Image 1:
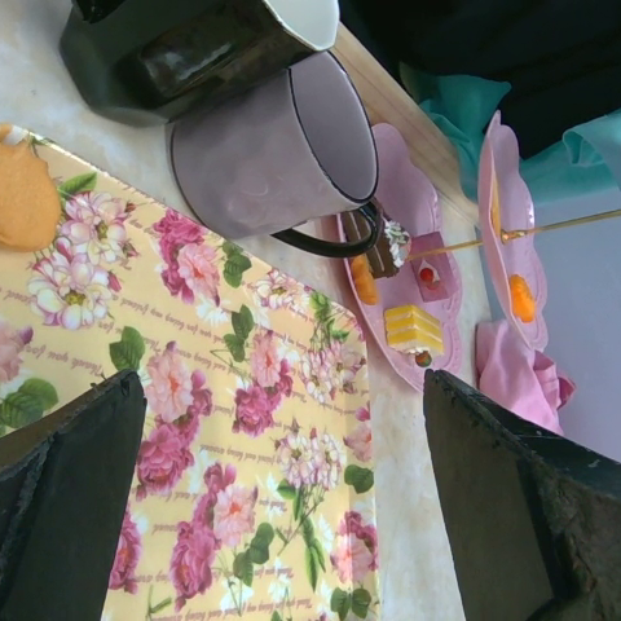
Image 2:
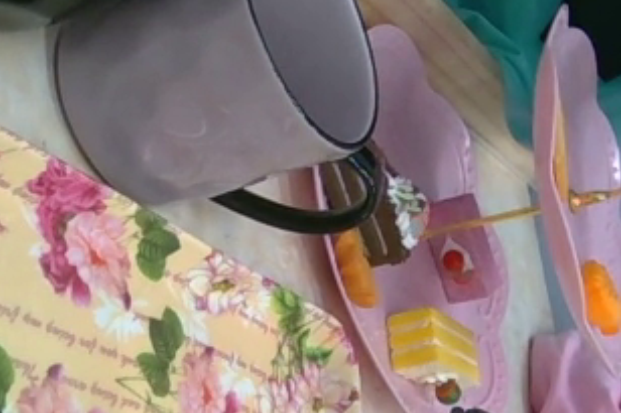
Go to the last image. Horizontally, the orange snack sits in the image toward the right.
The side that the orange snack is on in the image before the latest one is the right.
